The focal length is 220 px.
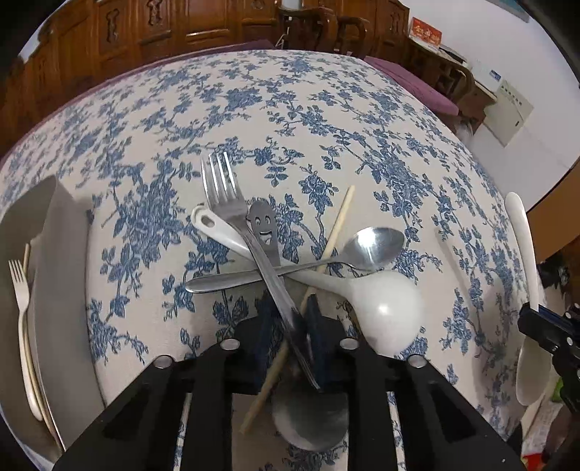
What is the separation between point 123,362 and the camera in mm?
99

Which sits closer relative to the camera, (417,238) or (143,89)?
(417,238)

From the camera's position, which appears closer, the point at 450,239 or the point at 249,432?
the point at 249,432

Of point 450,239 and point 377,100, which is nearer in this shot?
point 450,239

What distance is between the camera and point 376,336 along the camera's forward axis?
11.4cm

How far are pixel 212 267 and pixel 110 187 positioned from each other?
0.139 meters

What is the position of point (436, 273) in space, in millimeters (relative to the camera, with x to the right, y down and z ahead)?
(122, 22, 155)

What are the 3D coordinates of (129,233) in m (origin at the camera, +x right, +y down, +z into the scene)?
(-0.122, -0.010, 0.139)

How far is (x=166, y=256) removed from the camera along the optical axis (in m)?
0.135

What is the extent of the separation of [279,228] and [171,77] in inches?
14.53

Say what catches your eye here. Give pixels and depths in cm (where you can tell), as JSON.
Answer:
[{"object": "fork", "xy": [232, 210], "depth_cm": 15.3}, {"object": "tray", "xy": [62, 254]}]

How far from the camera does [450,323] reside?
0.137m

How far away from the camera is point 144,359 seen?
0.104 metres

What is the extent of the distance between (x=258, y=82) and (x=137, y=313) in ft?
1.070

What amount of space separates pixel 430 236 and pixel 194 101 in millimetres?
310

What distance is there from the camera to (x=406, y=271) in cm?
15.3

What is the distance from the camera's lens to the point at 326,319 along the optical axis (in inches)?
3.75

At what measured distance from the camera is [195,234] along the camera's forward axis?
0.145 m
